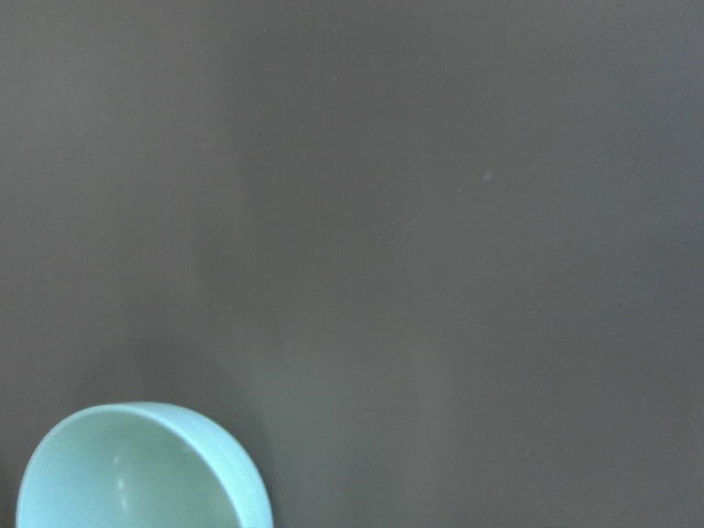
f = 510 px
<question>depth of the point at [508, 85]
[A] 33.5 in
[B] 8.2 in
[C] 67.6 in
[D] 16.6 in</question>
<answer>B</answer>
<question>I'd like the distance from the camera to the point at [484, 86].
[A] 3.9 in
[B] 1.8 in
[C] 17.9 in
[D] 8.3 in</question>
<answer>D</answer>
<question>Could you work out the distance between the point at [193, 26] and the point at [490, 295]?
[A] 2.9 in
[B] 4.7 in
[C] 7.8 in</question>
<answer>C</answer>
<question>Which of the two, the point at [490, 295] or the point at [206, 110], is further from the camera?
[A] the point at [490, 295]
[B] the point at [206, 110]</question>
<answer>B</answer>
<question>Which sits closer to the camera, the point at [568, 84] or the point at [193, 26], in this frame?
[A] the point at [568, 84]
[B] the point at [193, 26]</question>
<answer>A</answer>
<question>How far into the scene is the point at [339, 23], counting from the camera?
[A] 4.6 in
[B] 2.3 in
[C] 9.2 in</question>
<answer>C</answer>
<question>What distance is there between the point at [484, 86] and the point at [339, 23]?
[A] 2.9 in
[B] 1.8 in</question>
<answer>A</answer>
